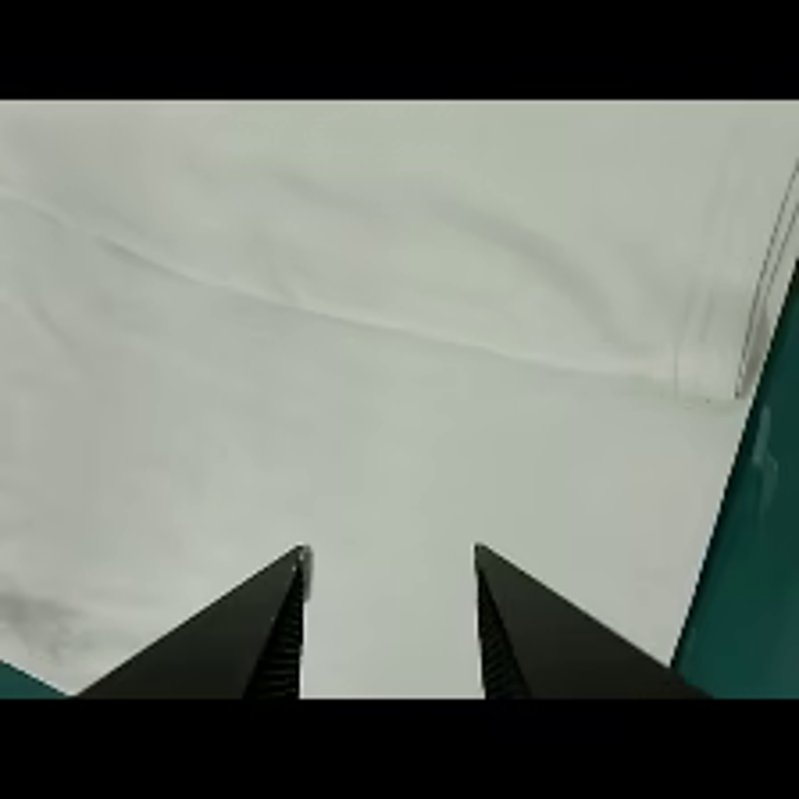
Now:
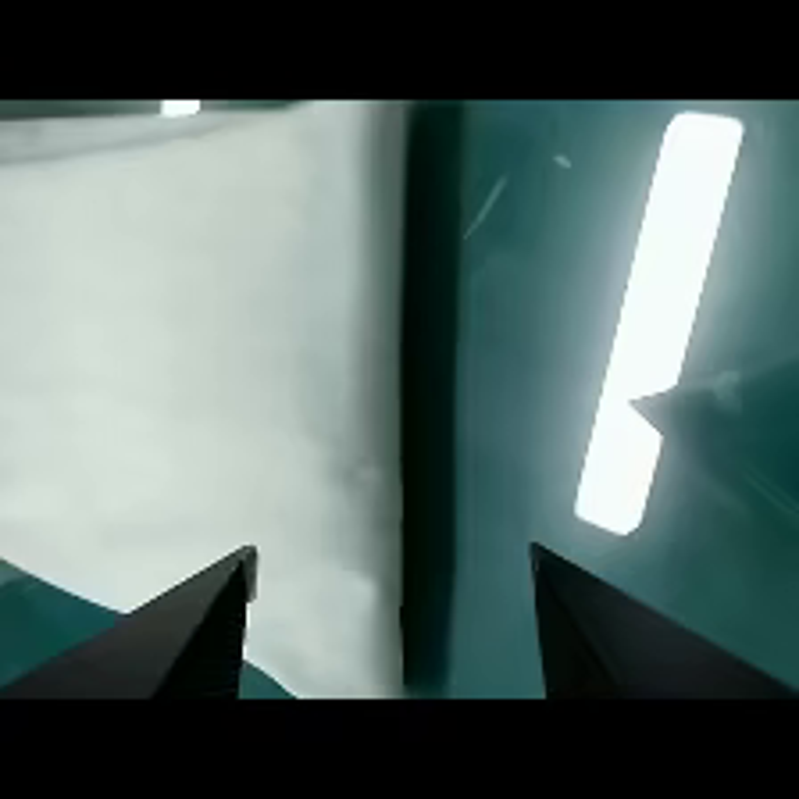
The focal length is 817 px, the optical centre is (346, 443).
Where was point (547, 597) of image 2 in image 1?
on the gripper
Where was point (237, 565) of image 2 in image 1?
on the gripper
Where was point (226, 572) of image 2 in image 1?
on the gripper
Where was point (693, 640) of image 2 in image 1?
on the gripper
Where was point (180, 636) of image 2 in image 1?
on the gripper
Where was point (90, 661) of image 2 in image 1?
on the gripper
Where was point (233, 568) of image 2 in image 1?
on the gripper
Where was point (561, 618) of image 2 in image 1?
on the gripper
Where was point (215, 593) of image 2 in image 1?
on the gripper
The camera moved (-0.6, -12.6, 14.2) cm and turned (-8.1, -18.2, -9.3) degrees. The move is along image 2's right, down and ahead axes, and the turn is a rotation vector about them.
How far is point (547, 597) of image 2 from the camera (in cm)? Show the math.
Match in image 1: it moves with the camera, so can't triangulate
Depth by eye ≈ 14.9 cm
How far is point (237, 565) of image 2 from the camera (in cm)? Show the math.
Match in image 1: it moves with the camera, so can't triangulate
Depth by eye ≈ 15.7 cm
